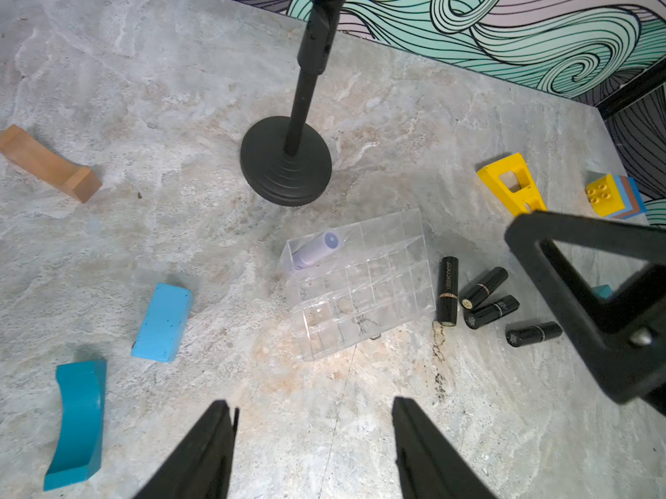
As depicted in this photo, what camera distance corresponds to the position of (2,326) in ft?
0.67

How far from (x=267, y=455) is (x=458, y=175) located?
1.395 feet

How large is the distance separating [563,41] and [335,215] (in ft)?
1.94

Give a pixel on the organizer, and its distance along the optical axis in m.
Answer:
(355, 287), 0.323 m

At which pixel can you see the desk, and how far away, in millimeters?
(113, 78), 305 millimeters

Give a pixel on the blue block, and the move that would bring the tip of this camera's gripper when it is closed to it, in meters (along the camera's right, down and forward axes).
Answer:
(162, 322), offset (-0.134, 0.004, 0.127)

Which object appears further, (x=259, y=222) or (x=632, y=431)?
(x=632, y=431)

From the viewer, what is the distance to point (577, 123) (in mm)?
622

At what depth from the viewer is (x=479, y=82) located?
1.810 feet

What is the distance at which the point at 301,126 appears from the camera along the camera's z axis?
289 mm

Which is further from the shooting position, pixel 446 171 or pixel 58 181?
pixel 446 171

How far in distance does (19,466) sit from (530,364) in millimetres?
519

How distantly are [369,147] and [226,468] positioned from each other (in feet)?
1.27

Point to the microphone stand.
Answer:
[286, 172]

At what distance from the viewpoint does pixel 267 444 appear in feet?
0.80

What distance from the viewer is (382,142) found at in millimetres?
415

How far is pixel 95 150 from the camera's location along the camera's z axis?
27.3 centimetres

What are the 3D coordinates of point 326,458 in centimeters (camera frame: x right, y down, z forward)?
(-0.7, 18.3, 25.8)

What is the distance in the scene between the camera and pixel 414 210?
38.4cm

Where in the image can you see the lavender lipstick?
[314,250]

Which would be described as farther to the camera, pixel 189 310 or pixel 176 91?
pixel 176 91

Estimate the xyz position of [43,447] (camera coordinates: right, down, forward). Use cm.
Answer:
(-21.9, 14.0, 19.3)
